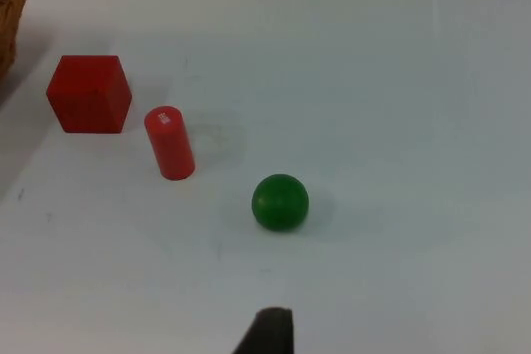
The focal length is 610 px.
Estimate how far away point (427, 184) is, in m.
0.505
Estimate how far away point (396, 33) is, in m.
0.640
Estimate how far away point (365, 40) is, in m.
0.633
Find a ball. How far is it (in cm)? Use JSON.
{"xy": [278, 202], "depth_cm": 45.6}
